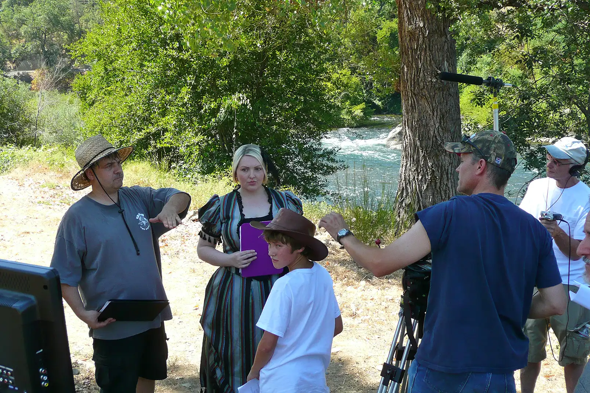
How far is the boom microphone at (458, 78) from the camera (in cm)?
336.9
